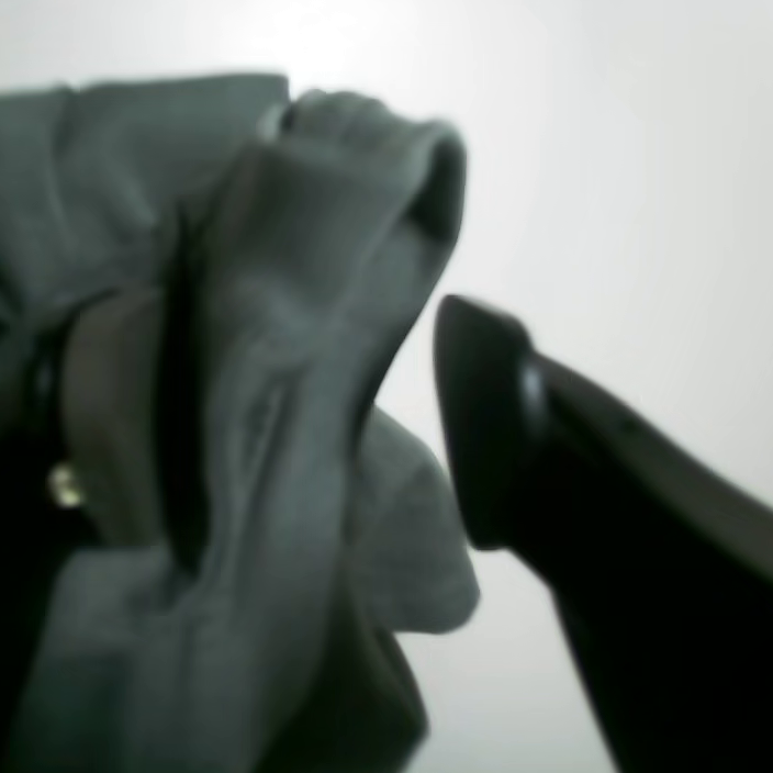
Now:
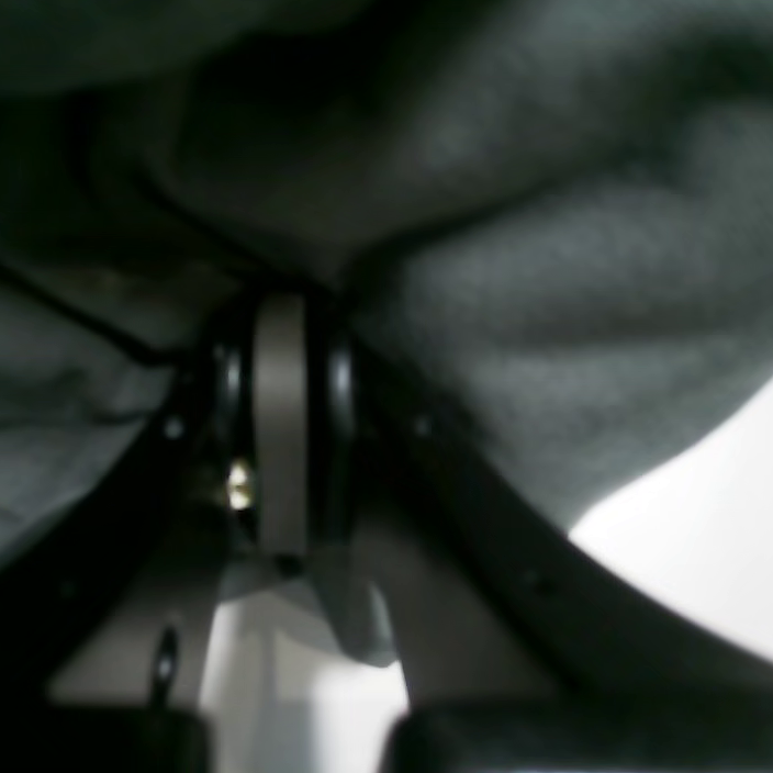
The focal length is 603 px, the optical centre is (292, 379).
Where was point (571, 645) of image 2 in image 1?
on the gripper
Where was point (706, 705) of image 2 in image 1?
on the gripper
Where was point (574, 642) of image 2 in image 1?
on the gripper
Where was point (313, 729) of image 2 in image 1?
out of view
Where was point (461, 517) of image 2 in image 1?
on the gripper
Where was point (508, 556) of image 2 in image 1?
on the gripper
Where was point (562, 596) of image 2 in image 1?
on the gripper
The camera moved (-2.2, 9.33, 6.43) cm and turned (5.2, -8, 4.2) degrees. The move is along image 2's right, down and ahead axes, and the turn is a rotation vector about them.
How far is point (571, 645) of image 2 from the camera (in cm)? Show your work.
Match in image 1: it moves with the camera, so can't triangulate
Depth ~ 5.0 cm
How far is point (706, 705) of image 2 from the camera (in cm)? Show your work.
Match in image 1: it moves with the camera, so can't triangulate
Depth ~ 3.9 cm
